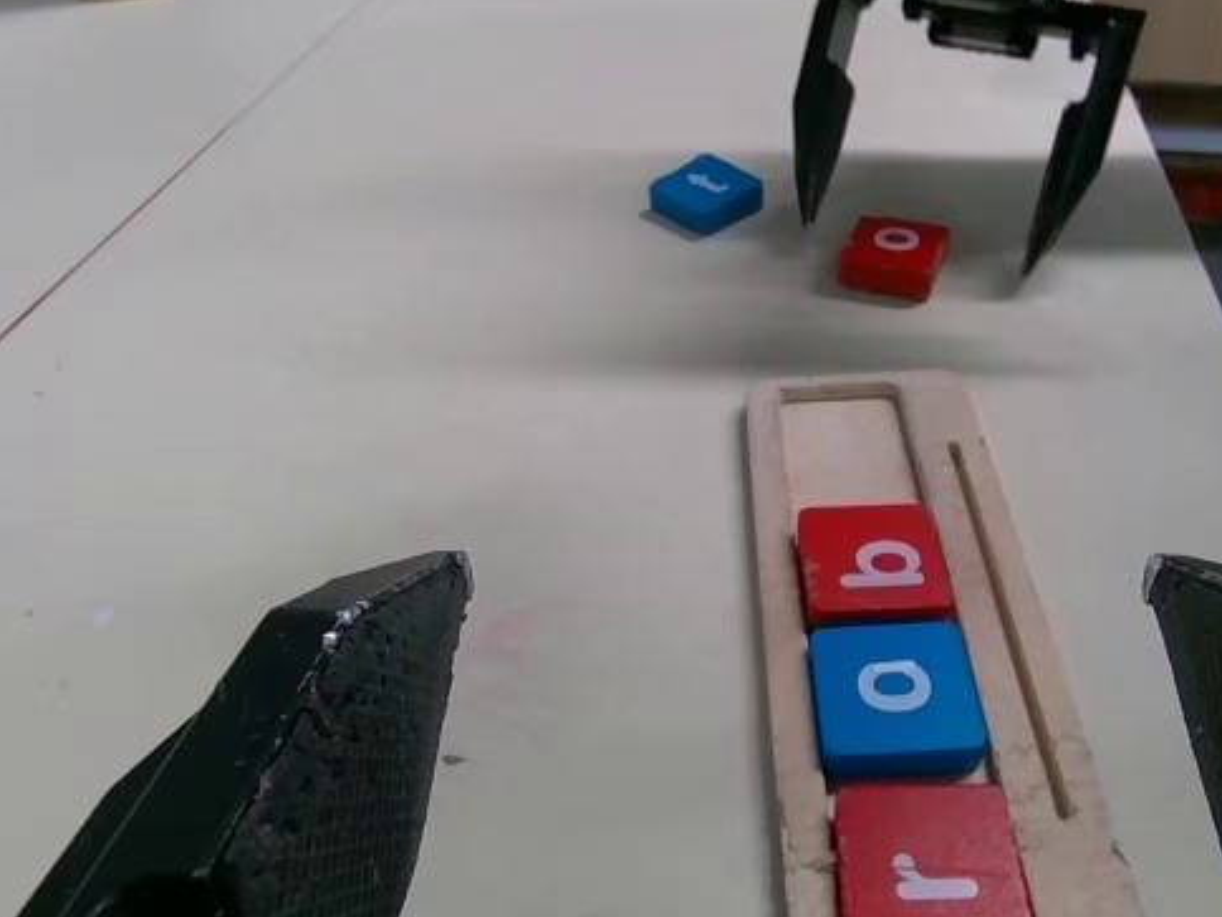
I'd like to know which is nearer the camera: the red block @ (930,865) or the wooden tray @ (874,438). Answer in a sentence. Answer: Of the two, the red block @ (930,865) and the wooden tray @ (874,438), the one nearest the camera is the red block.
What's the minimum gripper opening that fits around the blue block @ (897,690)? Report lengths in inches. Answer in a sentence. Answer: A grasp on the blue block @ (897,690) requires a jaw opening of about 1.3in.
